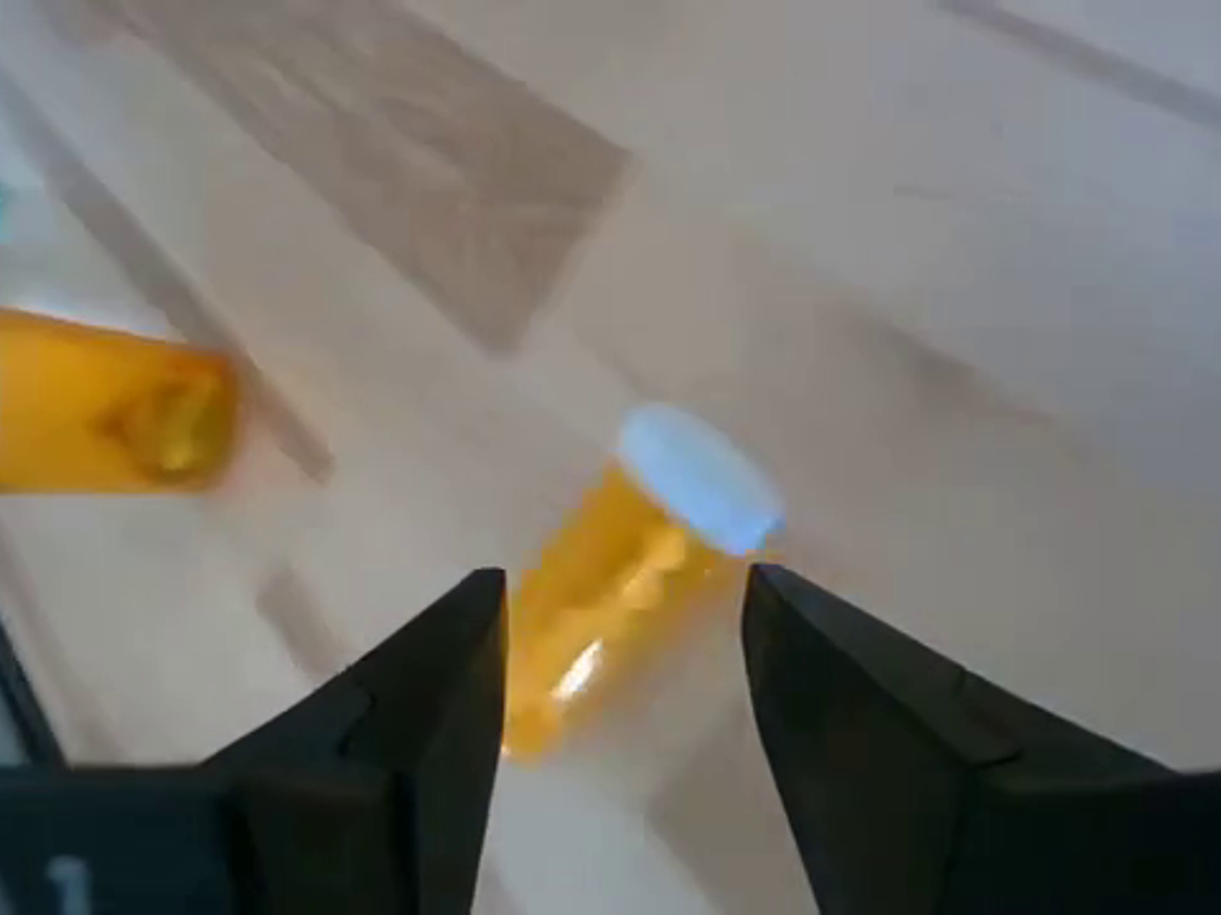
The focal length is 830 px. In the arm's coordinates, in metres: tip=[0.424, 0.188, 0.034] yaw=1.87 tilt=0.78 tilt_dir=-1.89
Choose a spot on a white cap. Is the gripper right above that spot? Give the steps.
White cap: at (680, 458)
Going straight down, the gripper lands at: (750, 582)
Gap right in the image ~ -0.009 m
Gap up in the image ~ 0.021 m
Image right, in the arm's axes = (cos(yaw), sin(yaw)) = (cos(1.87), sin(1.87)) = (-0.295, 0.956)
Image up, in the arm's axes = (-sin(yaw), cos(yaw)) = (-0.956, -0.295)
Move = gap right * image right + gap up * image up = -0.009 * (-0.295, 0.956) + 0.021 * (-0.956, -0.295) = (-0.017, -0.015) m
Goal = tip + move = (0.424, 0.188) + (-0.017, -0.015) = (0.407, 0.173) m
Length of the move = sqrt((-0.017)**2 + (-0.015)**2) = 0.023 m
Lined up (within 0.02 m)? 0.023 >= 0.02, so no
